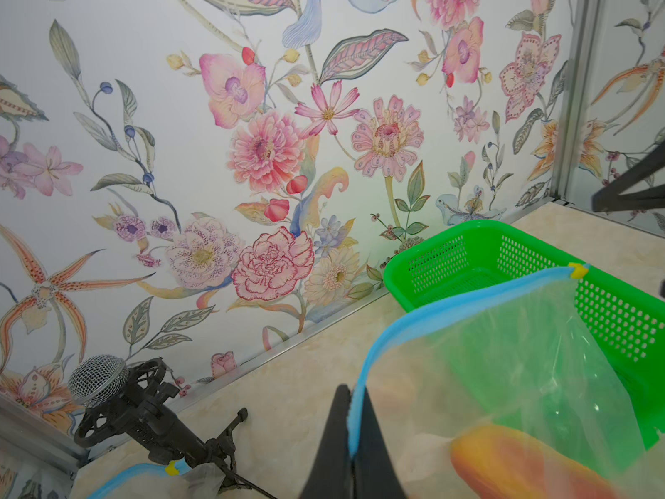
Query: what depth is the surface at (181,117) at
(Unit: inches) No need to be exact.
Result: Approximately 15 inches.
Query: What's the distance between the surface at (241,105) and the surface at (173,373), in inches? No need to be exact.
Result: Approximately 18 inches.
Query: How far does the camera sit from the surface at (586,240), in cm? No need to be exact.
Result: Approximately 56 centimeters.
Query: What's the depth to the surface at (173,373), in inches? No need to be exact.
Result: Approximately 22 inches.
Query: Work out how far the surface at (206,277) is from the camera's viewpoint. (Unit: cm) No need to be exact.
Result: Approximately 49 centimeters.
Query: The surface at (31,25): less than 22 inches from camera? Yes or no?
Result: Yes.
